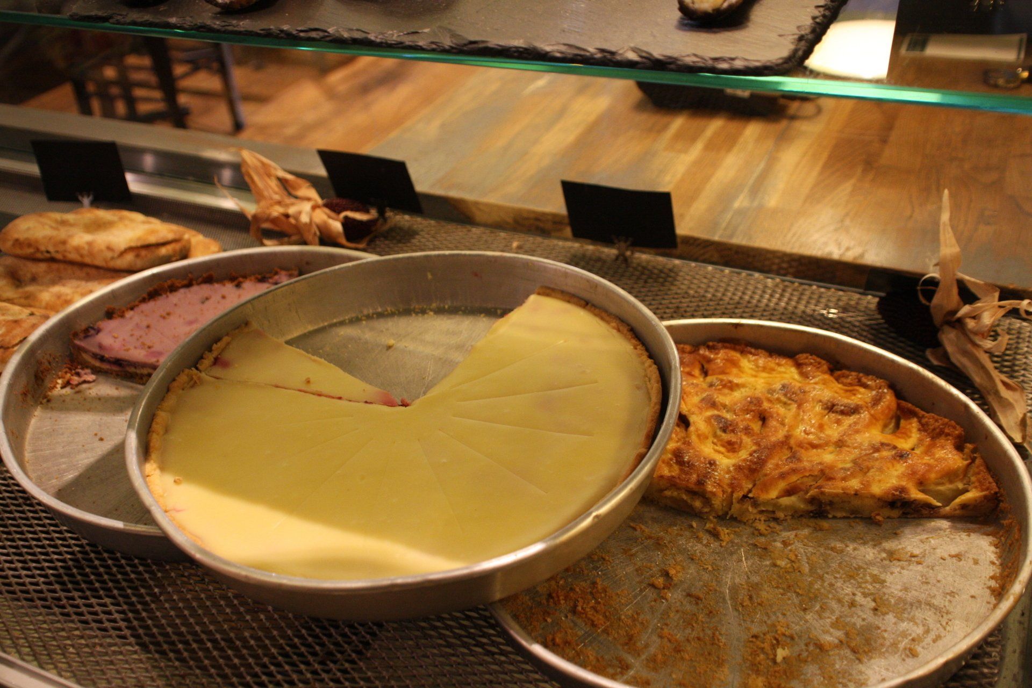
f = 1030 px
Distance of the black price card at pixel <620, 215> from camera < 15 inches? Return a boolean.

False

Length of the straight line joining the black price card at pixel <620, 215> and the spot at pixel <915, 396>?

9.2 inches

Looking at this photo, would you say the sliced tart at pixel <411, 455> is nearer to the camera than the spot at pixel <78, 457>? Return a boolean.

True

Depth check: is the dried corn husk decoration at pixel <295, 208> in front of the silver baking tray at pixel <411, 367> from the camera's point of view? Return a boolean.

False

